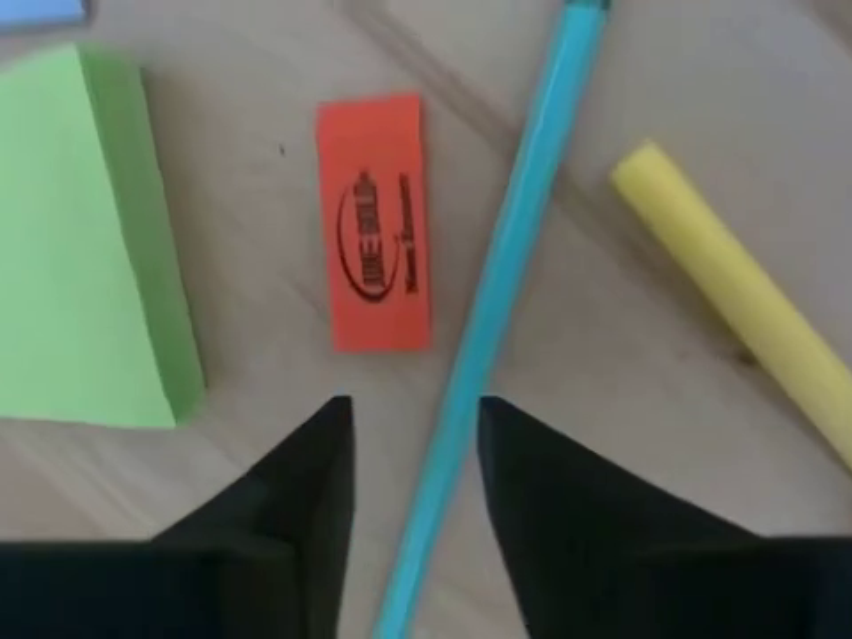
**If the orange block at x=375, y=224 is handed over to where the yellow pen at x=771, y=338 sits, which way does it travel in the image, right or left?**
right

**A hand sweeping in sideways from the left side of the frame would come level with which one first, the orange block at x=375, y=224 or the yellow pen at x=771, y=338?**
the orange block

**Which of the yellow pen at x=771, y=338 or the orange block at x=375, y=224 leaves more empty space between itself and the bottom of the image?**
the orange block

